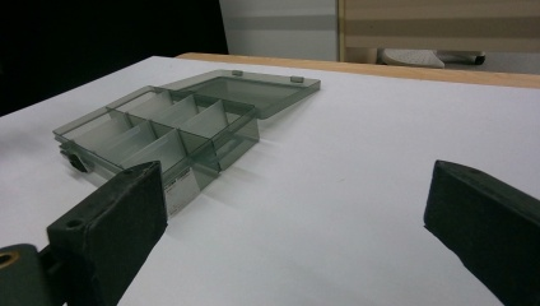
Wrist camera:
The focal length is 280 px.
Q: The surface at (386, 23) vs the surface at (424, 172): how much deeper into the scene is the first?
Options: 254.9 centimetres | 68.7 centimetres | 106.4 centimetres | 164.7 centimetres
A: 106.4 centimetres
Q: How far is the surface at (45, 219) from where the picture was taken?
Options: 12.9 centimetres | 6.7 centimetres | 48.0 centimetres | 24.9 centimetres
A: 24.9 centimetres
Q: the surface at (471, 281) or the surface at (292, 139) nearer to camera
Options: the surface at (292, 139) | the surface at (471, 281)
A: the surface at (471, 281)
